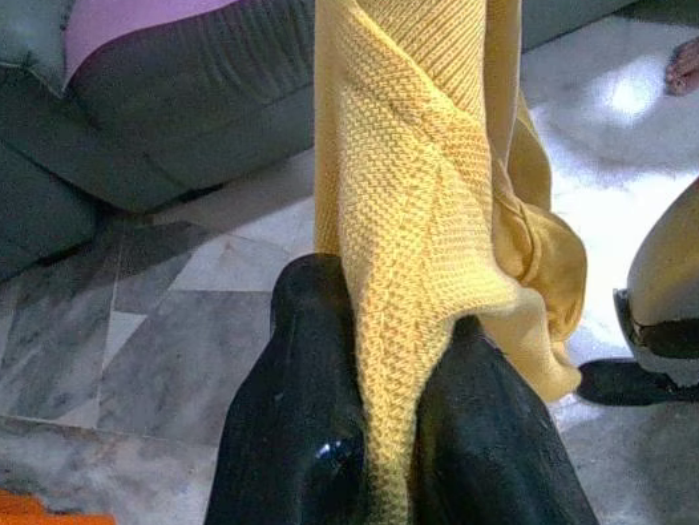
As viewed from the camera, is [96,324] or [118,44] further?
[96,324]

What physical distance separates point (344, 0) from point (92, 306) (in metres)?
1.17

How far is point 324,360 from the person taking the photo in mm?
63

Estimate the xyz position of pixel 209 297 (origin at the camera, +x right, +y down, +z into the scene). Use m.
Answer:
(-0.275, 0.068, 1.037)

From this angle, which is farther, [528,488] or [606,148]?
[606,148]

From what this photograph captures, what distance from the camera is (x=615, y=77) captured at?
1035 mm

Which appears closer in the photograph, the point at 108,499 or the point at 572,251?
the point at 572,251

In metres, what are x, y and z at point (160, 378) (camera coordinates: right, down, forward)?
(-0.356, 0.217, 0.990)

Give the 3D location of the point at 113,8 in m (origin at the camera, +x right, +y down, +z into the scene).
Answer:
(-0.375, -0.404, 0.827)

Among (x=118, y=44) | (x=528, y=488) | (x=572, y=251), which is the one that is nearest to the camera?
(x=528, y=488)

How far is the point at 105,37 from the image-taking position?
78.5 centimetres

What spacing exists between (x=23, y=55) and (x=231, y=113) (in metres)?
0.33

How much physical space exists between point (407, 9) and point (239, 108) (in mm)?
901

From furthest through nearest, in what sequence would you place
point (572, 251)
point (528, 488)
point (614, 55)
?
point (614, 55) > point (572, 251) > point (528, 488)

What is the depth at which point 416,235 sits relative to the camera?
0.216 feet

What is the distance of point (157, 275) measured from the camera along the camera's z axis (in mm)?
1094

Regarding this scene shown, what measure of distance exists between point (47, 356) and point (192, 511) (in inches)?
18.60

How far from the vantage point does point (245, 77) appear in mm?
878

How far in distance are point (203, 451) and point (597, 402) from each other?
24.90 inches

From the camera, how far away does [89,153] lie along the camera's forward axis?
3.173ft

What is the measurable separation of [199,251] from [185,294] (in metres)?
0.09

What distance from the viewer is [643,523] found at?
705 millimetres

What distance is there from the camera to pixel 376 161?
0.232ft
